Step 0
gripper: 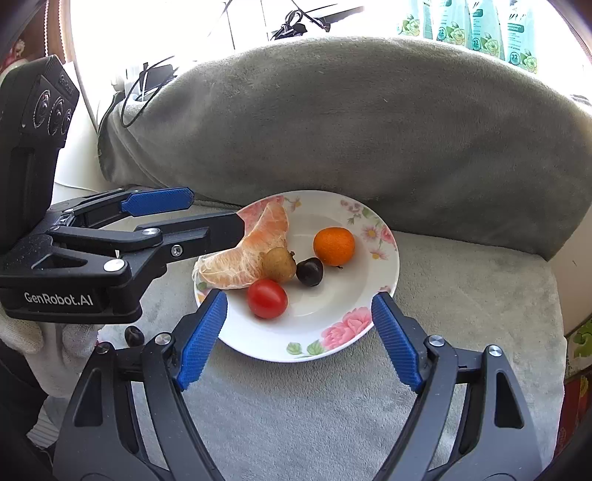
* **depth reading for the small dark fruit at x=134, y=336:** 16.3 centimeters
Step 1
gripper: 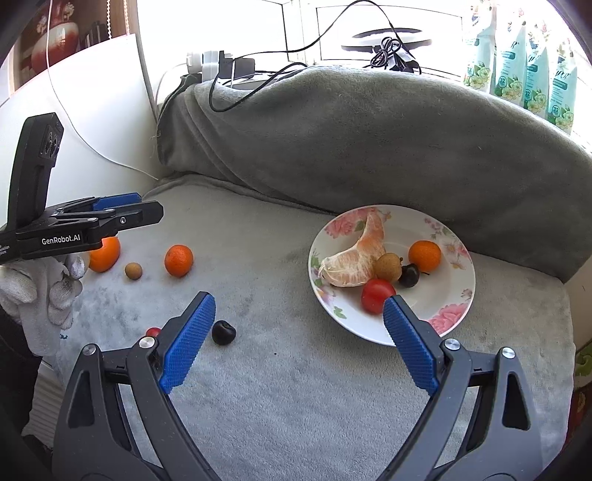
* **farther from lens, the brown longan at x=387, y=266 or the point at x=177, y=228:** the point at x=177, y=228
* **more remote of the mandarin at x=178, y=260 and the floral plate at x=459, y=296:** the mandarin
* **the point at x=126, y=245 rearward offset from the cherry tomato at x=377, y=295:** 12.8 centimeters
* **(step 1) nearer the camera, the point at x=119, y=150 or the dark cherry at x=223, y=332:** the dark cherry at x=223, y=332
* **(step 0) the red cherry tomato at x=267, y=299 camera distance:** 16.6 centimeters
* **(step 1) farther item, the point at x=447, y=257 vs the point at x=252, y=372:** the point at x=447, y=257
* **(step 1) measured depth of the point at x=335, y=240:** 25.2 centimeters
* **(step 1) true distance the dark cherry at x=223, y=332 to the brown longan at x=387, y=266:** 16.3 centimeters
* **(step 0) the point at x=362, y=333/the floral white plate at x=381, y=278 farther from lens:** the floral white plate at x=381, y=278
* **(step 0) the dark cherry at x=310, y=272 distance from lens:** 18.6 centimeters
